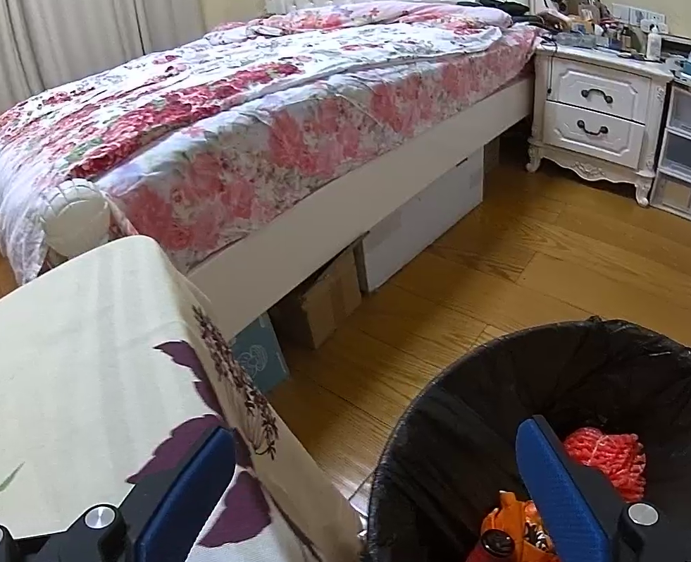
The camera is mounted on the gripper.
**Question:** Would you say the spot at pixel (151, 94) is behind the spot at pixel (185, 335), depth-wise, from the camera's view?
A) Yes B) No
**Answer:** A

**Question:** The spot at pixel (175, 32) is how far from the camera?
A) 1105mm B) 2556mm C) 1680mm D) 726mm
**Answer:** B

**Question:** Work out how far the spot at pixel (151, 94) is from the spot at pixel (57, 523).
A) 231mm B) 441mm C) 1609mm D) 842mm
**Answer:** D

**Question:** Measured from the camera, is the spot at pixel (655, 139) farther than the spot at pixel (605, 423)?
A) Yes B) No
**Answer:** A

